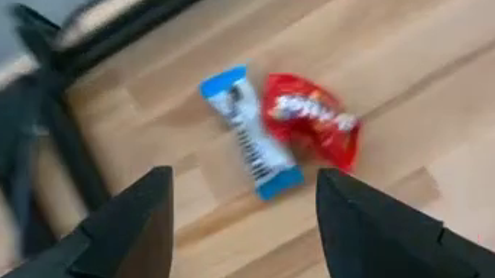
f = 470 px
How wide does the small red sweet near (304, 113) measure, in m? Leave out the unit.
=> 0.036
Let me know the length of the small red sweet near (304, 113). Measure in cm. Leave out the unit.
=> 6.7
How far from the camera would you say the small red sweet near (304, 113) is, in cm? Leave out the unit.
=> 30.2
